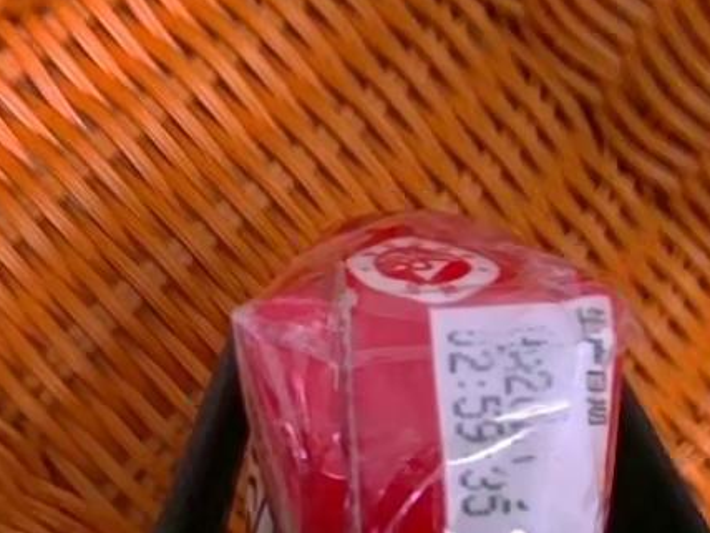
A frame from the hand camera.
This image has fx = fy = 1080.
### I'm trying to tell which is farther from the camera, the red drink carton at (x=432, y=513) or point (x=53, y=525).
point (x=53, y=525)

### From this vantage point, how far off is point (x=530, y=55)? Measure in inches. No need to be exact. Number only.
9

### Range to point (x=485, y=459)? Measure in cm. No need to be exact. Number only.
7

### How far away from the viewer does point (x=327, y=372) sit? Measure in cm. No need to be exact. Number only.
7

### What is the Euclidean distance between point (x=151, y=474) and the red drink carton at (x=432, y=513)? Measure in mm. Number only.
133

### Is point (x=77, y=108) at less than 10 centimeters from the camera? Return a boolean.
false

